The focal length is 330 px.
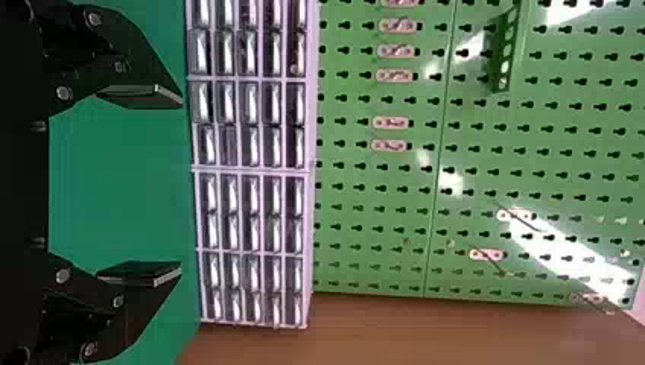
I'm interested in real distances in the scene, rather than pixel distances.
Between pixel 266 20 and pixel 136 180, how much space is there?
372 mm

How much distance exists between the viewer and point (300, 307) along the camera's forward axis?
0.74 metres

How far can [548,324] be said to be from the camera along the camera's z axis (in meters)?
0.83

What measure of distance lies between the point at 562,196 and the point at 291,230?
26.74 inches

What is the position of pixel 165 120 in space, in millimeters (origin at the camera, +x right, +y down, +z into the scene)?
(-277, -113, 568)

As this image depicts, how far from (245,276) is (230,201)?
0.17m

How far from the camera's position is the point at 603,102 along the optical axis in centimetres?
74.8

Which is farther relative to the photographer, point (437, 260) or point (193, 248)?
point (437, 260)

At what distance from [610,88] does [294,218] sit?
774 mm

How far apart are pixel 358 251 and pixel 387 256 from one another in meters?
0.08

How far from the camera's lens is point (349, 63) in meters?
0.78

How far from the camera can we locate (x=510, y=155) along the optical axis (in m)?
0.79

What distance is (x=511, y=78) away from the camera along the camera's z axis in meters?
0.69

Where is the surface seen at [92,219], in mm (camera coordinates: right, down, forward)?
(-294, 43, 411)

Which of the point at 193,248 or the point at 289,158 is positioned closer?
the point at 289,158

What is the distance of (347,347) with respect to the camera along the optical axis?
2.415 feet

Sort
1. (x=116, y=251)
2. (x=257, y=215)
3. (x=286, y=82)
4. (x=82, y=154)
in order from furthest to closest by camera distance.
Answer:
1. (x=257, y=215)
2. (x=286, y=82)
3. (x=116, y=251)
4. (x=82, y=154)

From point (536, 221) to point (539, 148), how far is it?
186 millimetres

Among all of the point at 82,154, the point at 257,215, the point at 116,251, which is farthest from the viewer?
the point at 257,215

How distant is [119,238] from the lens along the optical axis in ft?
1.53

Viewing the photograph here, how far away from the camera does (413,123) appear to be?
2.631ft

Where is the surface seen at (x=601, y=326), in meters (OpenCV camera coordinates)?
(0.707, 0.359, 0.828)

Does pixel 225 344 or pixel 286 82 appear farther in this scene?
pixel 225 344
